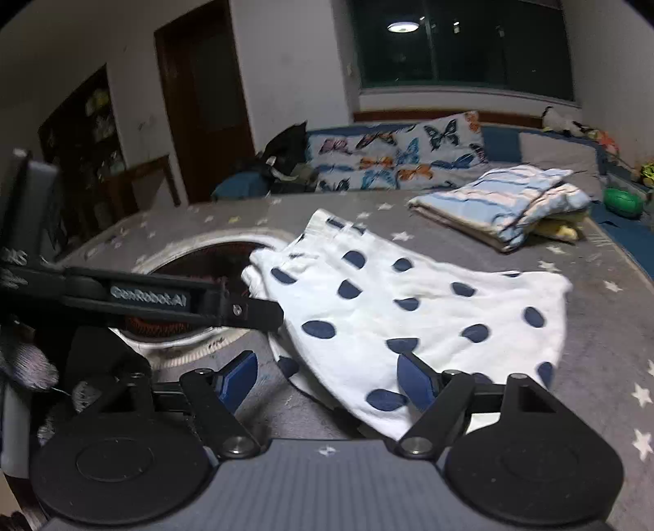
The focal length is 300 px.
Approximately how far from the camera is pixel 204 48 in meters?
1.866

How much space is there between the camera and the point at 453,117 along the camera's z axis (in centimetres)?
149.9

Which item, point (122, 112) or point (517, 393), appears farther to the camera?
point (122, 112)

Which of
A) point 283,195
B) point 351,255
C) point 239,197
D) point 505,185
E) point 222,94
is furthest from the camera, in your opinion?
point 222,94

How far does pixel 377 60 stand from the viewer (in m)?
2.057

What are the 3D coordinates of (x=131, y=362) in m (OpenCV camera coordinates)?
(-0.115, 0.046, 0.149)

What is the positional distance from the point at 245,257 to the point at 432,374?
336 millimetres

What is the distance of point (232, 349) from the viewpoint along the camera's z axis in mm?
248

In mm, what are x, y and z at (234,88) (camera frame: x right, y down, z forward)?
(-732, -1556, 1990)

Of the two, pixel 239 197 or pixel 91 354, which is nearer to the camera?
pixel 91 354

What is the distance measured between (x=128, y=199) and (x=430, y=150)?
9.567 ft

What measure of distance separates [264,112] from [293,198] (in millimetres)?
1802

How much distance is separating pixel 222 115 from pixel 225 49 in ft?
1.959

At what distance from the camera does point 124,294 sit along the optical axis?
4.09 inches

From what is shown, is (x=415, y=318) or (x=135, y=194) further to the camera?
(x=135, y=194)

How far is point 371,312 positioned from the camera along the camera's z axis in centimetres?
20.6

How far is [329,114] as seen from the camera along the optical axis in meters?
1.885

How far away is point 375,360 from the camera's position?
0.169 meters

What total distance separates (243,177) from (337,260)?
148.6 centimetres

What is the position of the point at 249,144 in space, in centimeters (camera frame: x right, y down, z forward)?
(-61.4, -110.2, 219.6)

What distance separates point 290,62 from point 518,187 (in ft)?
6.734

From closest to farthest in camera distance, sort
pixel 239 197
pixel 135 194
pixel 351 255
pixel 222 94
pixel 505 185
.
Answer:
pixel 351 255 → pixel 505 185 → pixel 239 197 → pixel 222 94 → pixel 135 194

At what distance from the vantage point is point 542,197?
30.1 centimetres
